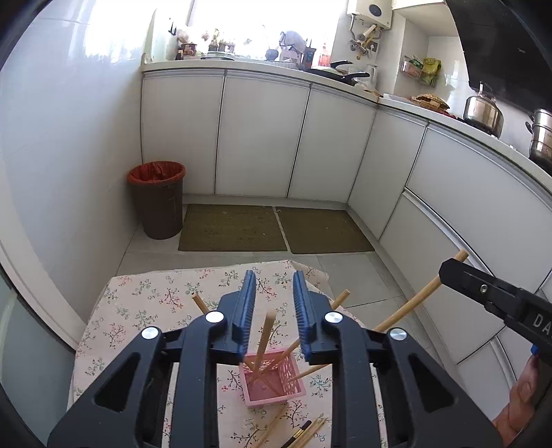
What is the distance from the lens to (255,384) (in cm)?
27.8

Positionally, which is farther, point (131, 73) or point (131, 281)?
point (131, 73)

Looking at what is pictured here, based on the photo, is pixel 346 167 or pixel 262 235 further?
pixel 346 167

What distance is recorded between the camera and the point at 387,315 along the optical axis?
73.6 cm

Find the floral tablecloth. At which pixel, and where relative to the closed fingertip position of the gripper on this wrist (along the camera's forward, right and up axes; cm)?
(145, 303), offset (22.8, -26.8, -12.7)

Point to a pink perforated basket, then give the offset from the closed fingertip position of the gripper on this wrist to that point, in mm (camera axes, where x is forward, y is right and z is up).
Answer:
[275, 382], offset (157, -1, -230)

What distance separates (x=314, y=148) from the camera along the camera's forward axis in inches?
41.09

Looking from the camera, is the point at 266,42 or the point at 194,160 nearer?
the point at 194,160

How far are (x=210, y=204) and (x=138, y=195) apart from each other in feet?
1.541

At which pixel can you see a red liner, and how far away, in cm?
[156,170], 86.9 cm

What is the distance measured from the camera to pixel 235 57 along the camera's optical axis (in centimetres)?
107.6

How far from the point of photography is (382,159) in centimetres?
95.5

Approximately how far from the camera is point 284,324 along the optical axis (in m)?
0.396

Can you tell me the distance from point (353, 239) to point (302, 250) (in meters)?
0.341

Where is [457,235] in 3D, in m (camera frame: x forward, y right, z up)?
(0.547, 0.642, -0.034)

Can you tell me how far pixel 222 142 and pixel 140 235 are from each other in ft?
1.959

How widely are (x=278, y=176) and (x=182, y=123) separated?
0.568 metres

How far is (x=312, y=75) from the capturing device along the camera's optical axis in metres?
0.795

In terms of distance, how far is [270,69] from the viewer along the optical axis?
2.475 feet

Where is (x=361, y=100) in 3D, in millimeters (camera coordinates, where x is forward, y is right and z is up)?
(909, 450, 654)
